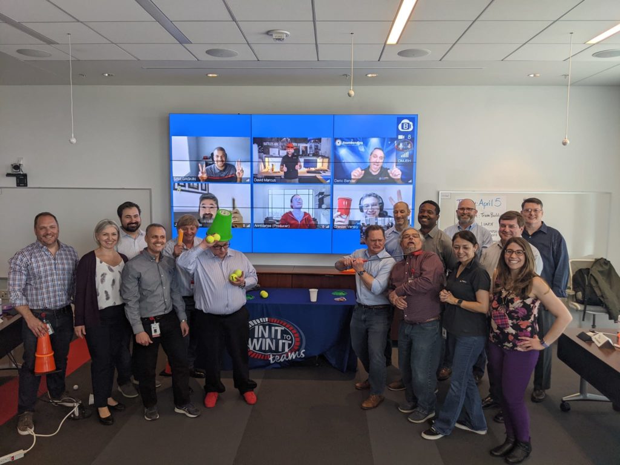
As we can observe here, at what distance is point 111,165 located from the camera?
5.54m

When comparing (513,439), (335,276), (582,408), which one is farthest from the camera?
(335,276)

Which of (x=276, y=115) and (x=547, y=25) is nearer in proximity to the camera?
(x=547, y=25)

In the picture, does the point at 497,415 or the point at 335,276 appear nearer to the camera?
the point at 497,415

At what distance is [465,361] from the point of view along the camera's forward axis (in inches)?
111

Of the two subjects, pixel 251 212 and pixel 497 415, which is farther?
pixel 251 212

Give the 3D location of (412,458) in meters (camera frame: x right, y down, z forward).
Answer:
(0.68, 1.51, 2.76)

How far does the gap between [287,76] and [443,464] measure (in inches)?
163

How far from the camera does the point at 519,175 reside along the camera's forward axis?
5316 millimetres

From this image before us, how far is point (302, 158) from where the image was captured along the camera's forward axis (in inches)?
207

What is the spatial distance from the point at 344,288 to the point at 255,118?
2395 mm

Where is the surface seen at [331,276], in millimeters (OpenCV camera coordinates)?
(260, 531, 5012)

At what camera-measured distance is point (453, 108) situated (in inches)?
209

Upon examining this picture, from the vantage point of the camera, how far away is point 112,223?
3.11m

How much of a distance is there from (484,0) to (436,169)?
2759mm

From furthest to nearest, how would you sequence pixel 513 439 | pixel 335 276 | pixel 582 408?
pixel 335 276, pixel 582 408, pixel 513 439

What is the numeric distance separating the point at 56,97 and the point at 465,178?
5.47m

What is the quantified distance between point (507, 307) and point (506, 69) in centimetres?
302

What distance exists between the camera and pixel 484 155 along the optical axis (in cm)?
532

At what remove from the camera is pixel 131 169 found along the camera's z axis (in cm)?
554

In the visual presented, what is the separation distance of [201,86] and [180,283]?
9.97 ft

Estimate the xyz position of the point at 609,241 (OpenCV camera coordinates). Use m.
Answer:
(3.81, 0.11, 5.27)

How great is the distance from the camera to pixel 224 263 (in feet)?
10.9
